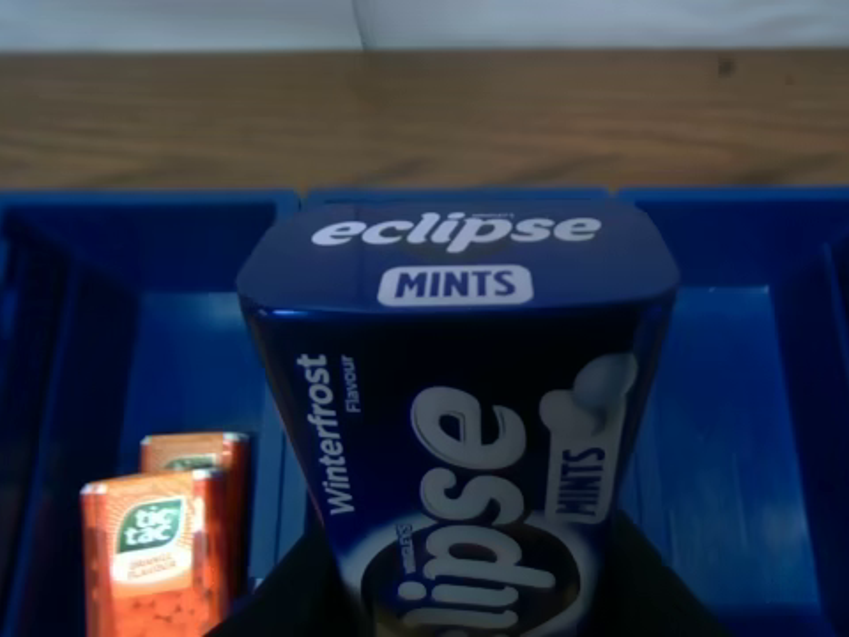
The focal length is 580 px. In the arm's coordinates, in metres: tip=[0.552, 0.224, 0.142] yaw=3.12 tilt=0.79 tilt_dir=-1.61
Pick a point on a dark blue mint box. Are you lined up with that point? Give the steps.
Dark blue mint box: pixel (455, 425)
Going straight down, the gripper lands at: (490, 501)
Gap right in the picture ≈ -0.004 m
Gap up in the picture ≈ 0.007 m
Picture right, in the arm's axes = (cos(yaw), sin(yaw)) = (cos(3.12), sin(3.12)) = (-1.000, 0.022)
Picture up, in the arm's axes = (-sin(yaw), cos(yaw)) = (-0.022, -1.000)
Move = gap right × picture right + gap up × picture up = -0.004 × (-1.000, 0.022) + 0.007 × (-0.022, -1.000) = (0.004, -0.007) m
New position = tip + move = (0.552, 0.224) + (0.004, -0.007) = (0.556, 0.217) m
Distance to move = √(0.004² + (-0.007)²) = 0.008 m
Lined up (within 0.02 m)? 0.008 < 0.02, so yes
